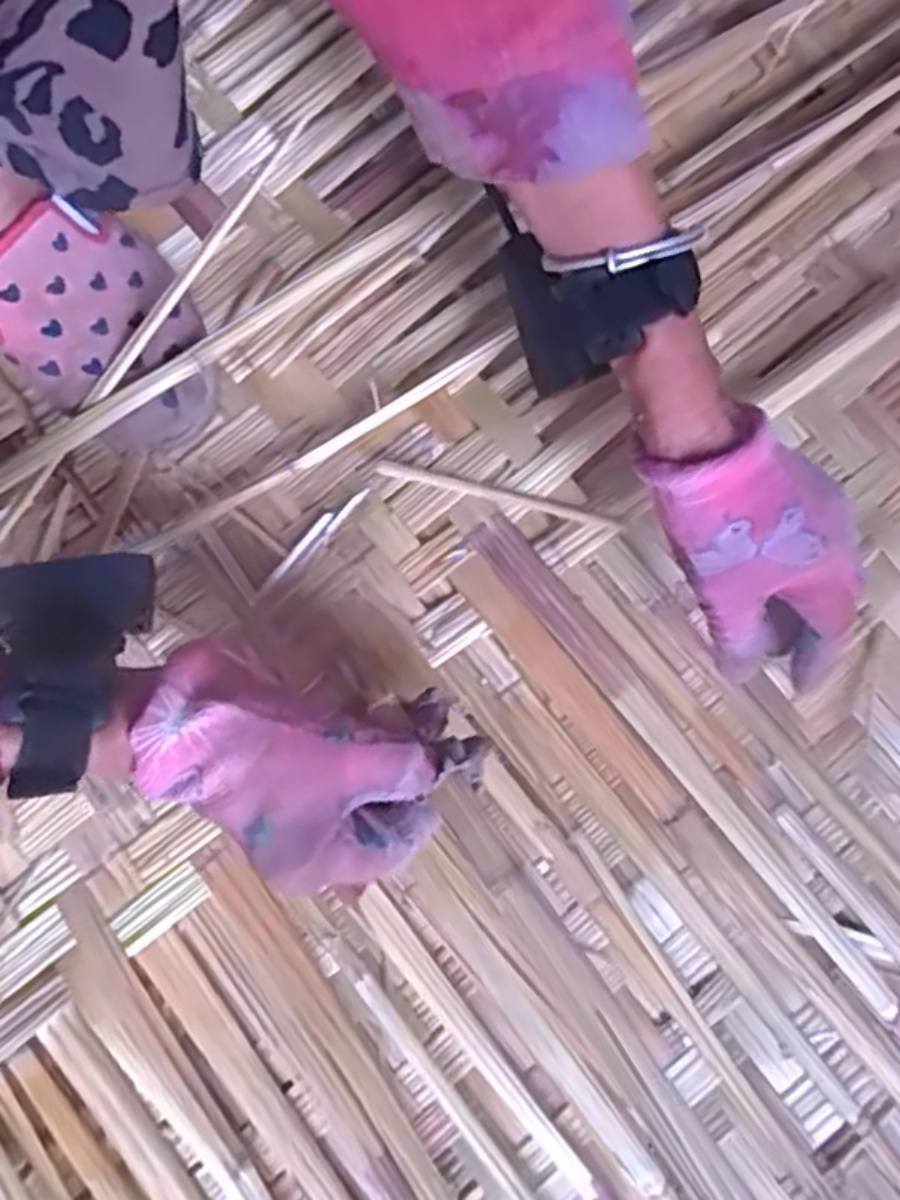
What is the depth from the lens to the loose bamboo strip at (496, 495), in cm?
47.1
